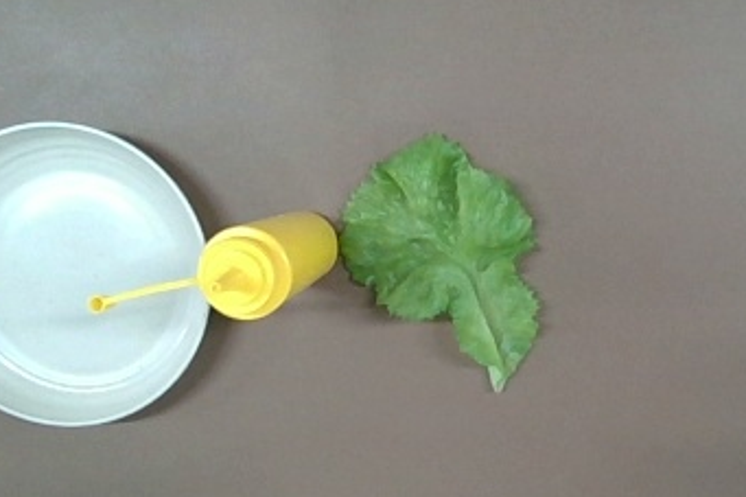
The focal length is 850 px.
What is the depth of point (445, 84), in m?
0.550
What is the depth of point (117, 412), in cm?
55.7
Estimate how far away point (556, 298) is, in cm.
56.8
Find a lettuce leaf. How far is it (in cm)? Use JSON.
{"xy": [438, 230], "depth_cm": 54.9}
